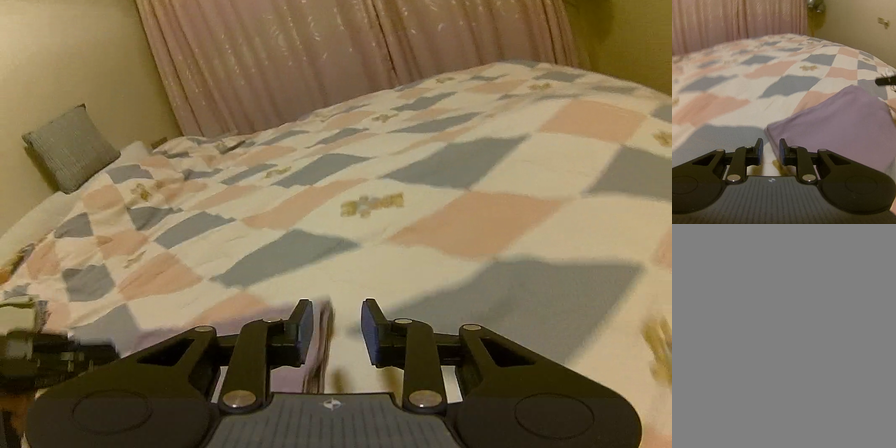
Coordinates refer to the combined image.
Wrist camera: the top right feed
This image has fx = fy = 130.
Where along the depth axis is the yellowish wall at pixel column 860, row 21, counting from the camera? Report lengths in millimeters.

1289 millimeters

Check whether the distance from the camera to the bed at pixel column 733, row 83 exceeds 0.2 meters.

yes

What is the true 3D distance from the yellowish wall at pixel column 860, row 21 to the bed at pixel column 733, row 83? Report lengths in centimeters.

207.3 centimeters

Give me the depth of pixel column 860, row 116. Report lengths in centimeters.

22.0 centimeters

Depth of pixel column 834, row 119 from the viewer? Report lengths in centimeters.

21.4 centimeters

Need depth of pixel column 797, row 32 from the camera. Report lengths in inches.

74.9 inches

